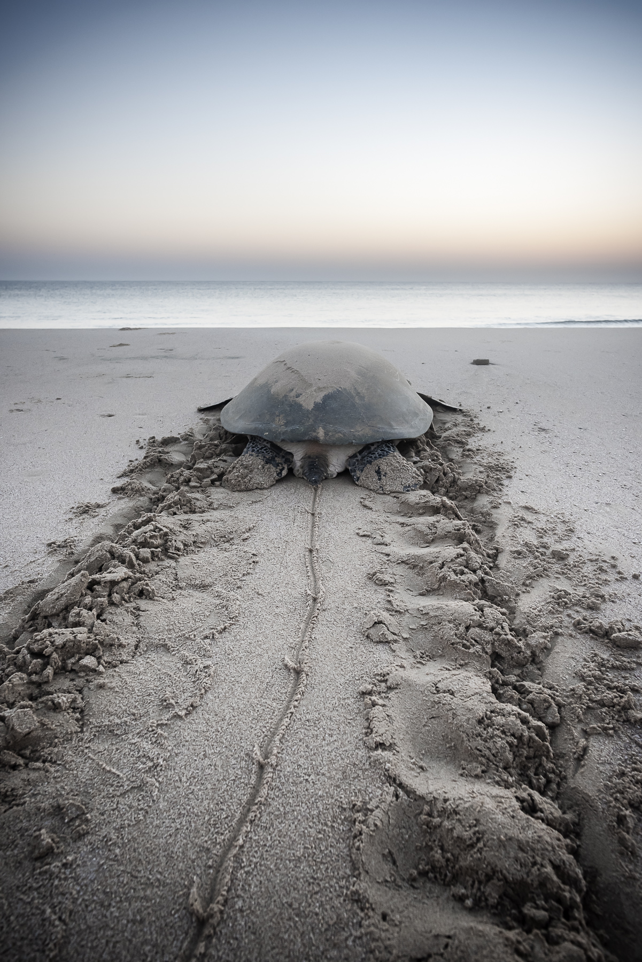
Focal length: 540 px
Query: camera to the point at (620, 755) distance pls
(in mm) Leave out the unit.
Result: 1046
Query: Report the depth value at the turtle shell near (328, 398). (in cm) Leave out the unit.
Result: 202.4
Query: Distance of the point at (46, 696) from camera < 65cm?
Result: No.
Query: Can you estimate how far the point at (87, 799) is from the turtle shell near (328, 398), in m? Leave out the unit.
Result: 1.442
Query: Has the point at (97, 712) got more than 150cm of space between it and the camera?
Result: No.
